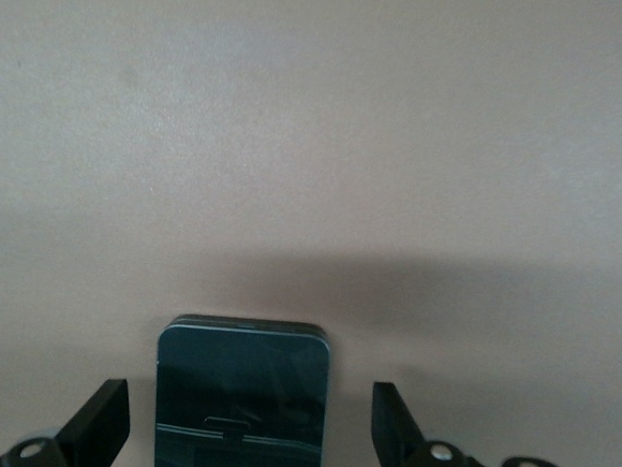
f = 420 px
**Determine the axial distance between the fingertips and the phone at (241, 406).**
6 millimeters.

